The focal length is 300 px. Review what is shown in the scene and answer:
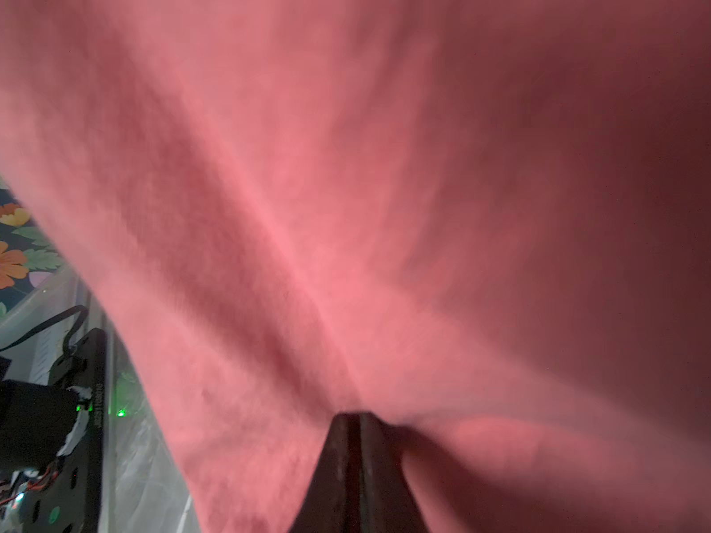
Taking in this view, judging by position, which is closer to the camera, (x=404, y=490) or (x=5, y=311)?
(x=404, y=490)

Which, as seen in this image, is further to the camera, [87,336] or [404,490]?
[87,336]

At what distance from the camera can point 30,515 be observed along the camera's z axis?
25.2 cm

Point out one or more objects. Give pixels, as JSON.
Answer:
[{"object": "cloth", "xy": [321, 208]}]

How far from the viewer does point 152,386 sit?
0.366 ft

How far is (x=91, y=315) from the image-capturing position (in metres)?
0.386

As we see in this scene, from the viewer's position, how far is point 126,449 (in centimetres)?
26.2

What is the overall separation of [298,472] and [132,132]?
0.105 metres

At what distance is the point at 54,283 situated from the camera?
1.558 ft

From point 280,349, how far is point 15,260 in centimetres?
63.0

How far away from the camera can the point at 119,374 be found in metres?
0.311

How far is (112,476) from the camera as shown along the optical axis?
0.254 meters

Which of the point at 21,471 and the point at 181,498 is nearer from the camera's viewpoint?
the point at 181,498

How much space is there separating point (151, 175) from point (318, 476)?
0.072 metres

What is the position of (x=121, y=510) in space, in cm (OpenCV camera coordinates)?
(-18.3, 17.8, 23.6)

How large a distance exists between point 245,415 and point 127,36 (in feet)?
0.329

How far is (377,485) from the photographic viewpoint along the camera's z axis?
66mm

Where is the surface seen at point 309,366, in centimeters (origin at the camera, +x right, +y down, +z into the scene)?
(-1.4, 2.9, 9.4)
